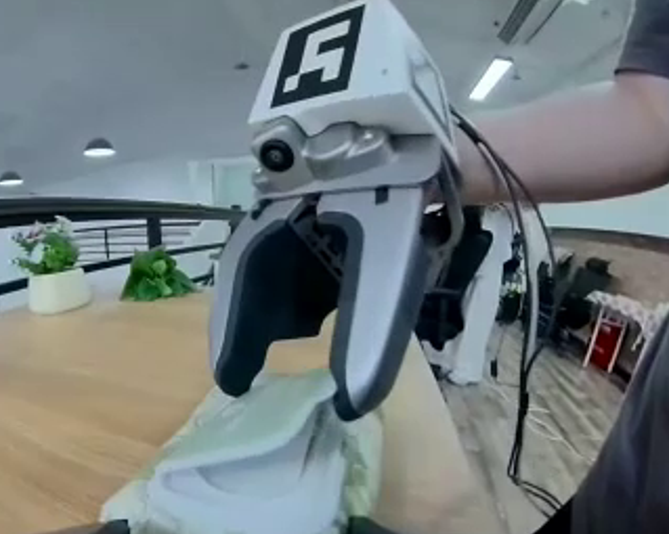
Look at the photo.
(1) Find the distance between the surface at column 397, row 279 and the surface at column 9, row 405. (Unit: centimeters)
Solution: 33.0 cm
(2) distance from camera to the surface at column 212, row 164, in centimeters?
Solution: About 539.8 cm from the camera.
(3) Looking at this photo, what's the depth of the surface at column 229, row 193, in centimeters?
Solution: Somewhere near 559.0 cm.
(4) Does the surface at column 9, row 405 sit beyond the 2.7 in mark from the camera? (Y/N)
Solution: Y
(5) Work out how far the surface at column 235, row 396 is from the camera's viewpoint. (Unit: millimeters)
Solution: 147 mm or so.
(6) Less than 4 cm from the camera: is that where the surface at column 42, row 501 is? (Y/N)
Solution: N
